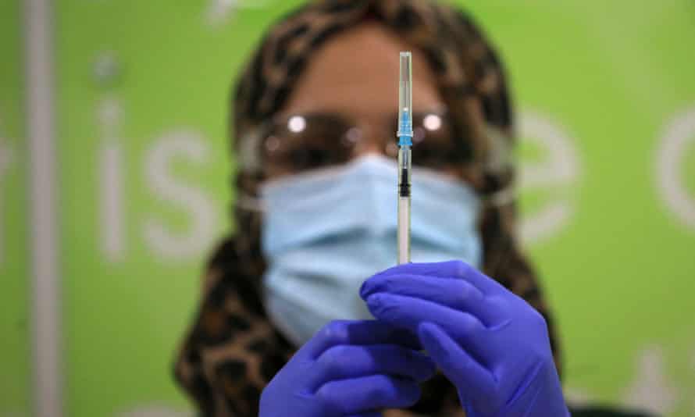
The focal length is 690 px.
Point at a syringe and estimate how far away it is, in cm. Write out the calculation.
Position in the image: (404, 155)
Endpoints: (404, 262), (407, 51)
Apparent size = √((407 − 404)² + (262 − 51)²) = 211 px
True size ≈ 9.7 cm
Distance = focal length × true size ÷ apparent size = 690 × 9.7 ÷ 211 = 31.7 cm
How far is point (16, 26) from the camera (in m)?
0.55
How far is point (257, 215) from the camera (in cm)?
47.1
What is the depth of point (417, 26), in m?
0.46
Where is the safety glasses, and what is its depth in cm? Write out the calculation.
Position in the image: (348, 142)
Endpoints: (242, 147), (464, 139)
Apparent size = √((464 − 242)² + (147 − 139)²) = 222 px
True size ≈ 14.6 cm
Distance = focal length × true size ÷ apparent size = 690 × 14.6 ÷ 222 = 45.4 cm
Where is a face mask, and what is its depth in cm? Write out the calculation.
Position in the image: (353, 237)
Endpoints: (264, 276), (472, 190)
Apparent size = √((472 − 264)² + (276 − 190)²) = 225 px
True size ≈ 14.2 cm
Distance = focal length × true size ÷ apparent size = 690 × 14.2 ÷ 225 = 43.5 cm
